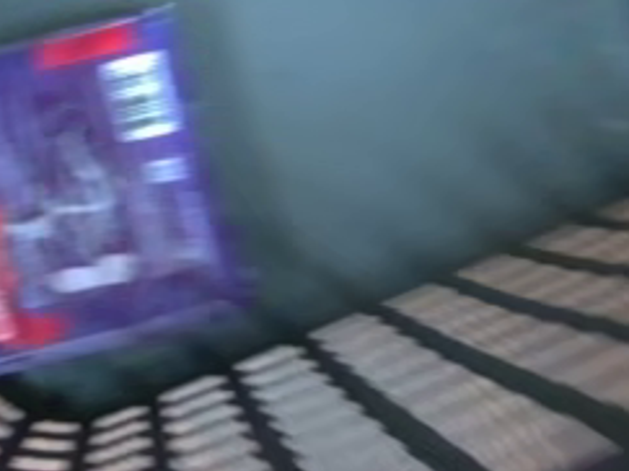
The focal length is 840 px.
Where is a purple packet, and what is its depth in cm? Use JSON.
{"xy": [40, 125], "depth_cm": 32.8}
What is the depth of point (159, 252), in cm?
33.2
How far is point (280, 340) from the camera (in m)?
0.380
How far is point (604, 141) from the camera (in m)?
0.400
